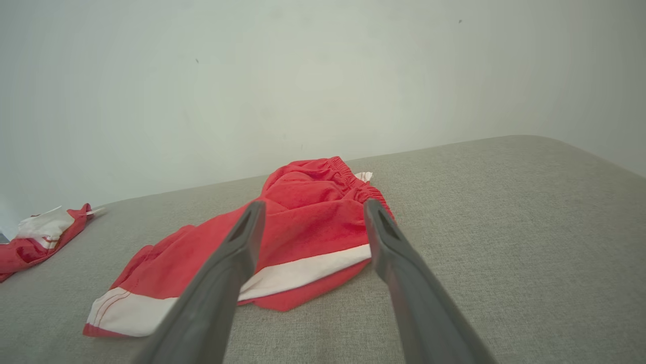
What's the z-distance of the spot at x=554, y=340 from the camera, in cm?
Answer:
15.6 cm.
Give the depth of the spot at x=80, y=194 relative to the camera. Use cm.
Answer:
79.2 cm.
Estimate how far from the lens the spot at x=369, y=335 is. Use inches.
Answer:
7.4 in.
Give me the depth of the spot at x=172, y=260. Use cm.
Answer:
26.0 cm.
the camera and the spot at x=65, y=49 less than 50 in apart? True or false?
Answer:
True.
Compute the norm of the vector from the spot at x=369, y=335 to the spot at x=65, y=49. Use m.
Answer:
0.934 m.
